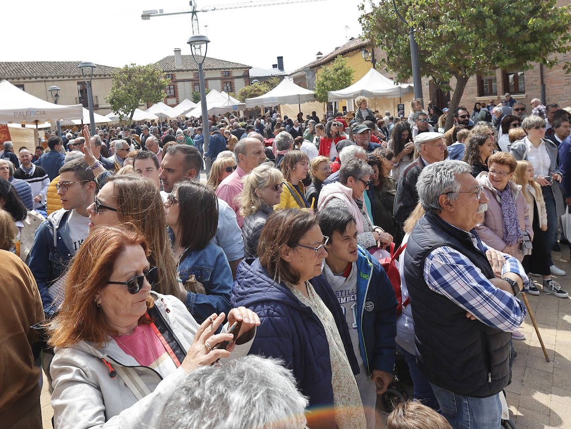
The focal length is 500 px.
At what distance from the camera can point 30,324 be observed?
2450 millimetres

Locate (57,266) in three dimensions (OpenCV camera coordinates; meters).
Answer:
(-1.36, 0.31, 2.95)

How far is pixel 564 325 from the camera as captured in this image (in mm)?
5013

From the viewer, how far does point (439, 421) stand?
6.55 ft

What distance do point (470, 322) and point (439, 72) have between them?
12877 millimetres

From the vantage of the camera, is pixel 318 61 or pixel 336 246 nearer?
pixel 336 246

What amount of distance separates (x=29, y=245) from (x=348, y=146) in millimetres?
3404

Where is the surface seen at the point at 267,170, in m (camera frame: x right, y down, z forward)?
(-0.14, -0.35, 3.99)

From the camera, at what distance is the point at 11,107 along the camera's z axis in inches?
425

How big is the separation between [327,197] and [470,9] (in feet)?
31.8

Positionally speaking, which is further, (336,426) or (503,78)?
(503,78)

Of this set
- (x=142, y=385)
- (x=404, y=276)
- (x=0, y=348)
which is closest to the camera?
(x=142, y=385)

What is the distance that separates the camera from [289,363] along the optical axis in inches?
88.4

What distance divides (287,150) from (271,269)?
5499 millimetres

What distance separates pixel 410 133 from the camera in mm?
7286

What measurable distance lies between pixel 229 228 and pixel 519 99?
70.7 ft

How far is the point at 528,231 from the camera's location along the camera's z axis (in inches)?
202

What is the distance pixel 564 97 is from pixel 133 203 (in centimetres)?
2104

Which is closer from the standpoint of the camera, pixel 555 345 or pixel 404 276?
pixel 404 276

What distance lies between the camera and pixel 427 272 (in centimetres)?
249

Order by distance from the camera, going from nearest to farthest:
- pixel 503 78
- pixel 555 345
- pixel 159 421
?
pixel 159 421, pixel 555 345, pixel 503 78

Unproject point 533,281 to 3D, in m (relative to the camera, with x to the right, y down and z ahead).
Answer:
(3.09, 0.83, 6.16)

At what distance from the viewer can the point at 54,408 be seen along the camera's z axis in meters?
1.60
